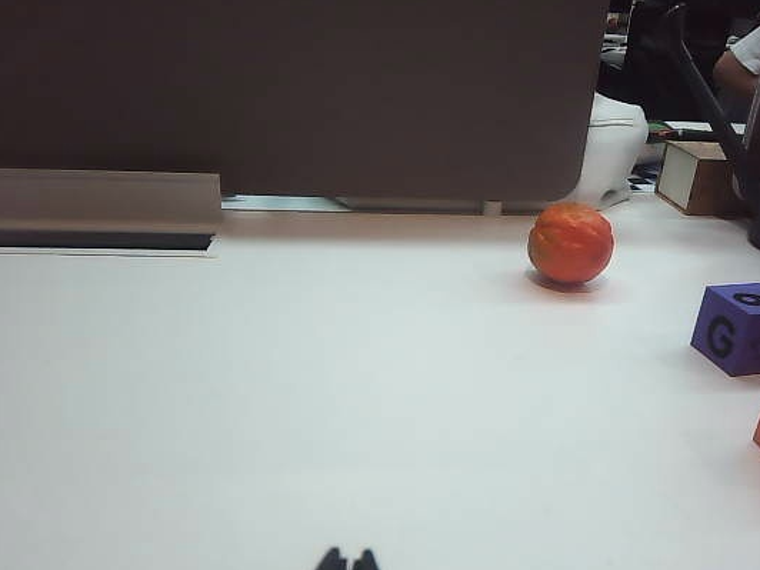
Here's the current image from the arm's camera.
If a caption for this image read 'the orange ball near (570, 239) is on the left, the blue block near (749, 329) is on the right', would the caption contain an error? No
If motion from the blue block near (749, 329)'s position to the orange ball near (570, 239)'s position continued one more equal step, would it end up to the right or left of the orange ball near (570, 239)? Left
